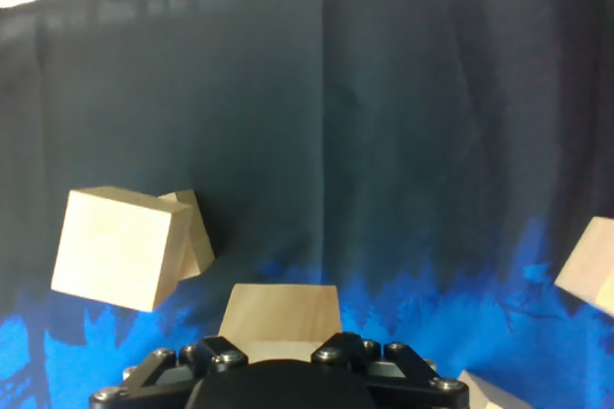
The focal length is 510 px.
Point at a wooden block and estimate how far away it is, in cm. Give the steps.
Location: (123, 227)
Edge pixels: (61, 235), (181, 260)
Span in the image = √((181 − 61)² + (260 − 235)²) = 123 px
Physical span ≈ 7.3 cm
Depth = focal length × physical span / span in the image = 510 × 7.3 / 123 = 30.3 cm
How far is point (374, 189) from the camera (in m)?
0.40
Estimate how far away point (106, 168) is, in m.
0.41
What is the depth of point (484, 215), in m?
0.40
